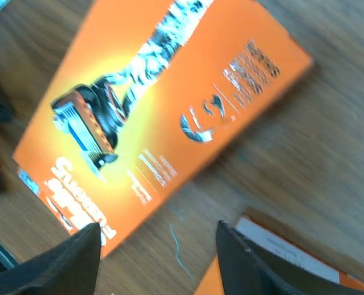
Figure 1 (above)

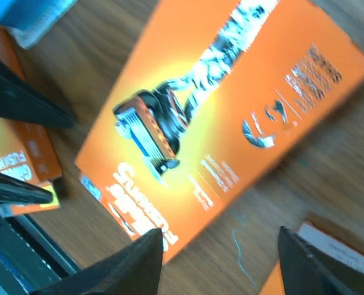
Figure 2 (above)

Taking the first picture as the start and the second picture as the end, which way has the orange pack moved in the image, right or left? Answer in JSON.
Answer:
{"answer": "right"}
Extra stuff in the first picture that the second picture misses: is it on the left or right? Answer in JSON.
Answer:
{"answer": "right"}
